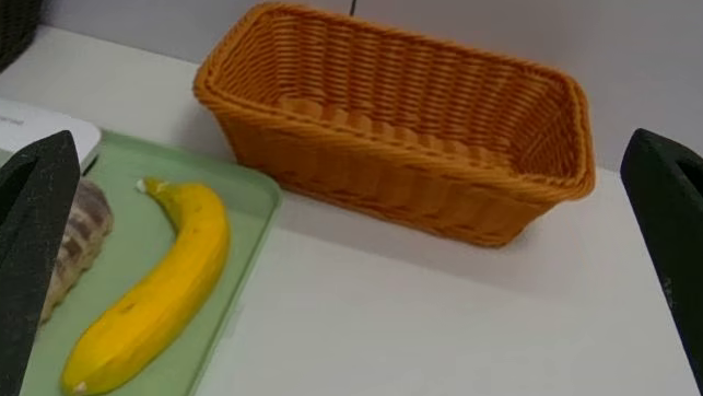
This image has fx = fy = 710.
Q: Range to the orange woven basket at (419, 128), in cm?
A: 64.1cm
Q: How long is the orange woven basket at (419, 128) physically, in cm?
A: 28.3cm
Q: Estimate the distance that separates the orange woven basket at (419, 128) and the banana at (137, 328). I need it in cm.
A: 34.5cm
